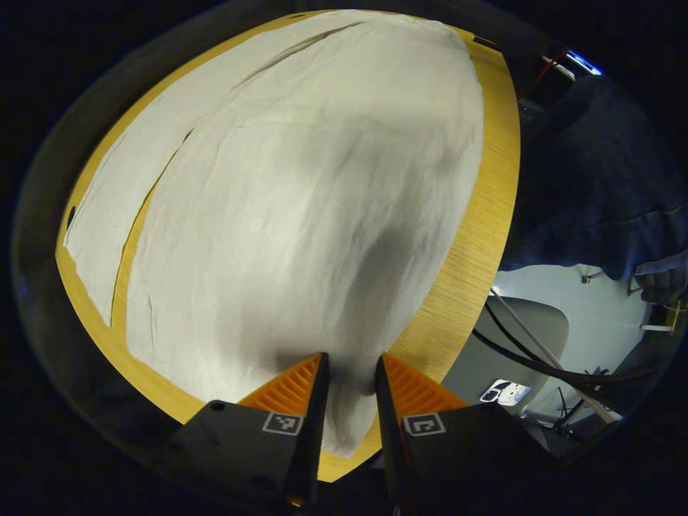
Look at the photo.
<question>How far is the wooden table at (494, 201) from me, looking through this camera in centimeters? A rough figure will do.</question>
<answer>roughly 14 centimetres</answer>
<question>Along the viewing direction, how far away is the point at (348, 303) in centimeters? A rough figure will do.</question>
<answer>roughly 15 centimetres</answer>
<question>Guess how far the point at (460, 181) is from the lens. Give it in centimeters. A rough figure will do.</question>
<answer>roughly 15 centimetres</answer>
